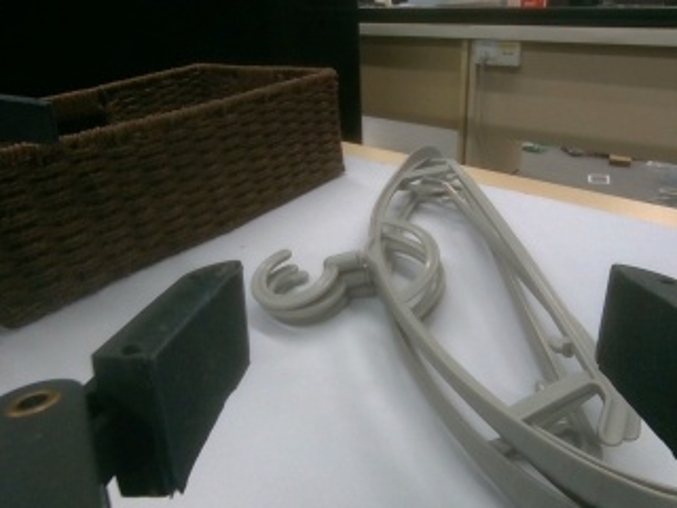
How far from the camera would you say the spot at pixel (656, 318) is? 7.8 cm
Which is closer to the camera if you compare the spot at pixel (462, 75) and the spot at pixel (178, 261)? The spot at pixel (178, 261)
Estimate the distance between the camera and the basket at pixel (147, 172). 39.0 cm
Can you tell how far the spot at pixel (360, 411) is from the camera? 25.4 cm
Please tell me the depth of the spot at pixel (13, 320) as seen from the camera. 35.0 cm
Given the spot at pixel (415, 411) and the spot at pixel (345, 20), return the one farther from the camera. The spot at pixel (345, 20)
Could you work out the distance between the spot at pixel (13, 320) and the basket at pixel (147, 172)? 14.4 cm
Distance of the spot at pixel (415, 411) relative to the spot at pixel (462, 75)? 169.5 cm
